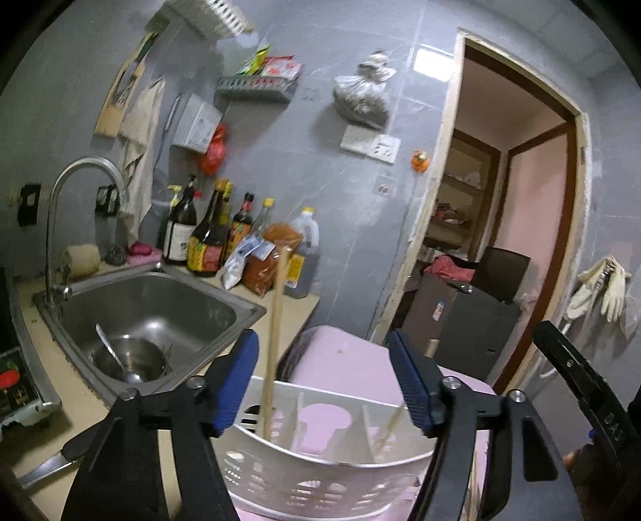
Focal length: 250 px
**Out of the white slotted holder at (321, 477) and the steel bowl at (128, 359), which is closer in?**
white slotted holder

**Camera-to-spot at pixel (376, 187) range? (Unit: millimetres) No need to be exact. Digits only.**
691

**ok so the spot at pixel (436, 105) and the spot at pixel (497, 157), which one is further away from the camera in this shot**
spot at pixel (497, 157)

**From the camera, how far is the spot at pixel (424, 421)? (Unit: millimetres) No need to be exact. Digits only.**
67

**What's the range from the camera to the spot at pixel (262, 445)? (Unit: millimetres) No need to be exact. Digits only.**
116

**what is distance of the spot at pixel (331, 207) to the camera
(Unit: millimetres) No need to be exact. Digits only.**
723

